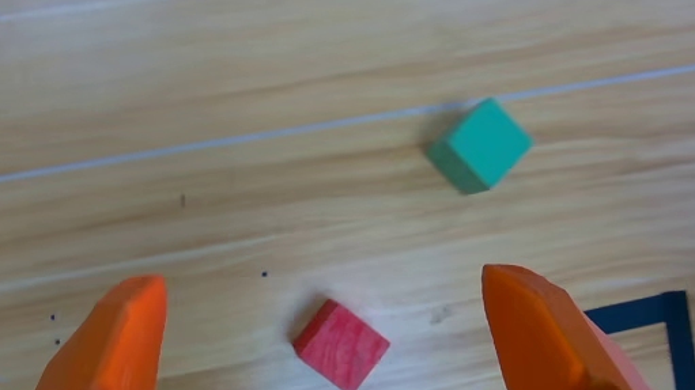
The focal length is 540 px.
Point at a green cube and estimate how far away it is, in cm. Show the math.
Location: (486, 146)
Edge pixels: (448, 178), (513, 118)
Span in the image = sqrt((513 - 448)^2 + (178 - 118)^2) = 88 px
Real span: about 5.3 cm
Depth = focal length * real span / span in the image = 540 * 5.3 / 88 = 32.5 cm
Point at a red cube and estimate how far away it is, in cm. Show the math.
Location: (337, 344)
Edge pixels: (319, 373), (361, 319)
Span in the image = sqrt((361 - 319)^2 + (373 - 319)^2) = 68 px
Real span: about 4.0 cm
Depth = focal length * real span / span in the image = 540 * 4.0 / 68 = 31.8 cm
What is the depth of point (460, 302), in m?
0.361
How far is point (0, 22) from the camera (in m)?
0.333
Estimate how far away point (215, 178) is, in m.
0.346
